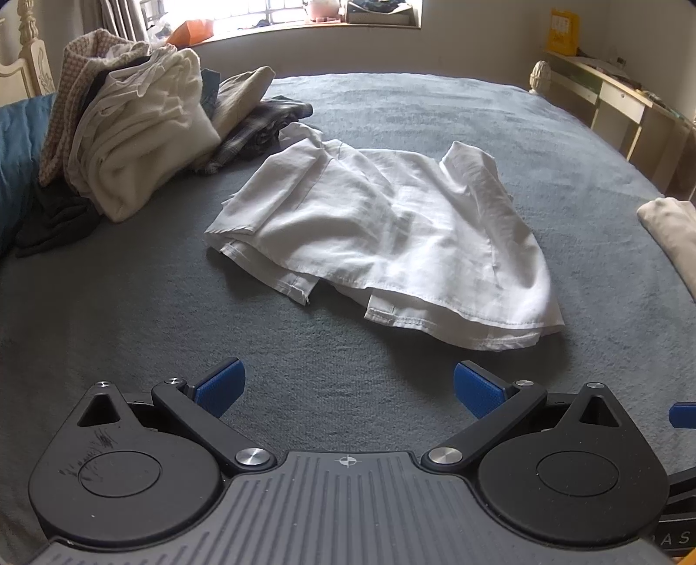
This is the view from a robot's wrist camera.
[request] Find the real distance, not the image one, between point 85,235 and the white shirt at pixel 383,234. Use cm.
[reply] ~45 cm.
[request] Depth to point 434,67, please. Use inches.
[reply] ~54 in.
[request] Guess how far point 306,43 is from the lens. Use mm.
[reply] ~1276 mm.
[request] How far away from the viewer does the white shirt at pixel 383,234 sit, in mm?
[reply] ~338 mm.
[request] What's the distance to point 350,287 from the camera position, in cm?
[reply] ~29 cm.
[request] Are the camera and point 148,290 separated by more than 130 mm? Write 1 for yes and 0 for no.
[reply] 1
